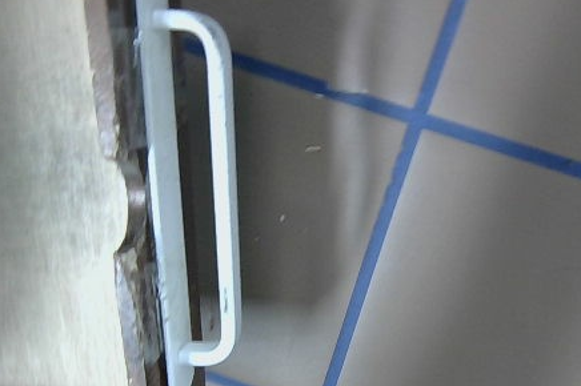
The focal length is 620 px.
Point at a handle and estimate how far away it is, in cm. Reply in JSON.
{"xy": [155, 19], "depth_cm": 26.0}
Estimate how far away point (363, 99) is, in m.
0.400
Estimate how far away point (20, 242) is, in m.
0.345
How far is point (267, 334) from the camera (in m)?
0.468
